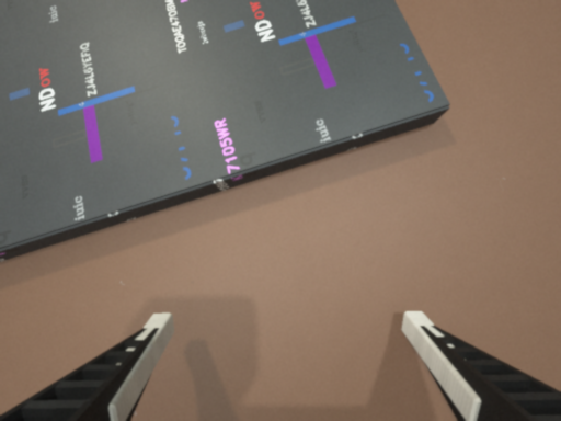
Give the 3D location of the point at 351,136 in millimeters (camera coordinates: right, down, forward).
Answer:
(28, -29, 95)

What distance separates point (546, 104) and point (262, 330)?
0.502ft

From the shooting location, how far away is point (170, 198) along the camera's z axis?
0.318 feet

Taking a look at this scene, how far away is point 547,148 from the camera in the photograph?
0.101 m

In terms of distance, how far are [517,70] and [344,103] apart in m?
0.084

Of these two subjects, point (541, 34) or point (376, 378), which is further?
point (541, 34)

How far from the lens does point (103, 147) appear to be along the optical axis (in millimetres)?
100

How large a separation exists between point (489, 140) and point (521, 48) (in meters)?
0.050

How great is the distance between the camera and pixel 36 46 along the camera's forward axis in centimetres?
11.4

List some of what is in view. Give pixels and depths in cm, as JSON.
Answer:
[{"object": "book", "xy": [187, 101], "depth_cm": 10.2}]

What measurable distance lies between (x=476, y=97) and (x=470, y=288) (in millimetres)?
83

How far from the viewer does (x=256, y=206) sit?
0.104 meters

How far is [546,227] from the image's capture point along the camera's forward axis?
0.095 m

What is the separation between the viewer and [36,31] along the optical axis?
0.379ft

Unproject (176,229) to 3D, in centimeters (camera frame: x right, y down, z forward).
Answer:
(-4.4, 0.8, 10.4)

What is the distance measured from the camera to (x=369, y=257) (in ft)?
0.317
